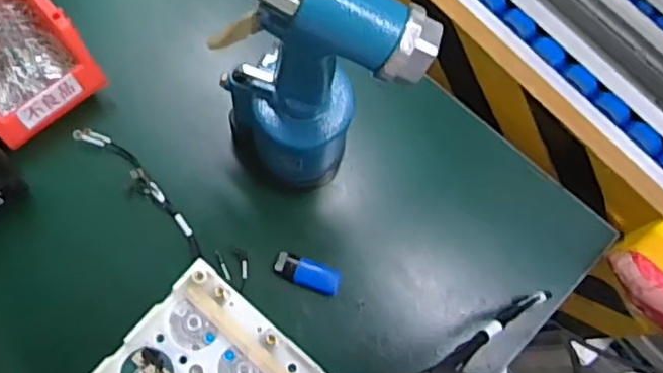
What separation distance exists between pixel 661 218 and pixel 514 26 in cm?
21.8

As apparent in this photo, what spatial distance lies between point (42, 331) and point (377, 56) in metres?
0.385

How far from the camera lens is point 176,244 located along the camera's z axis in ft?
1.795

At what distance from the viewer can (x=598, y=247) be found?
0.588 m

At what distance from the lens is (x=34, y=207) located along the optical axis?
53.6cm

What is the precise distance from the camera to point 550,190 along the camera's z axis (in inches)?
23.40

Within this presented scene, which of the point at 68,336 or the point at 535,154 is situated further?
the point at 535,154

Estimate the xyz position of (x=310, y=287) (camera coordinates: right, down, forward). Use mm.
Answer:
(-20, 88, 541)

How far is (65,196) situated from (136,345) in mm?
224

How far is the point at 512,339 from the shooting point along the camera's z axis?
0.563 m

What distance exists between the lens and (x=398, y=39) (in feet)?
1.125

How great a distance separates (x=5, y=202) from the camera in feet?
1.728

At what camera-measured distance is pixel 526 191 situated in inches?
23.80

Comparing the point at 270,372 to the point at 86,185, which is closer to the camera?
the point at 270,372

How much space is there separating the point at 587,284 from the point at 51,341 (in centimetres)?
50.3

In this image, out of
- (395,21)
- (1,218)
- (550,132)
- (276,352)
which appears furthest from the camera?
(550,132)

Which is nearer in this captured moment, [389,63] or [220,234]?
[389,63]

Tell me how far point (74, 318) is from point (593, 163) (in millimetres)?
480

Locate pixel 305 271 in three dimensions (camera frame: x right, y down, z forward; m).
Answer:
(-0.024, 0.074, 0.540)

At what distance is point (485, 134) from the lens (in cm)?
61.2

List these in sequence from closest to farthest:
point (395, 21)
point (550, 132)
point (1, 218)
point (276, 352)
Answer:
1. point (395, 21)
2. point (276, 352)
3. point (1, 218)
4. point (550, 132)

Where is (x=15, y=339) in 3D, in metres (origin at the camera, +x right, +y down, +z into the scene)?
(-0.279, 0.135, 0.519)

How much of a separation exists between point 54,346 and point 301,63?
0.336 metres
